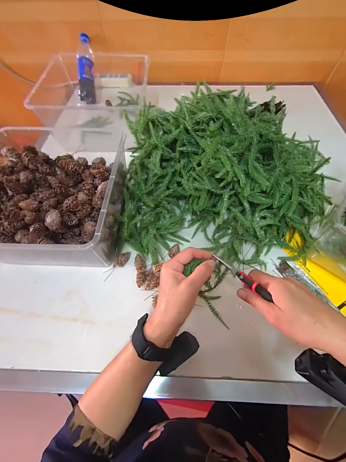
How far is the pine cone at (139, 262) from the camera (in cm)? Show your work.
Endpoints: (138, 254), (138, 271)
True span: about 3.7 cm
Span in pixels = 271 - 254 = 17 px
Focal length: about 190 px
Depth = focal length * true span / span in pixels = 190 * 3.7 / 17 = 41.4 cm
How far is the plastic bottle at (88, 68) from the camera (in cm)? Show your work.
Endpoints: (83, 32), (88, 104)
True span: about 27.0 cm
Span in pixels = sqrt((88 - 83)^2 + (104 - 32)^2) = 72 px
Depth = focal length * true span / span in pixels = 190 * 27.0 / 72 = 71.2 cm
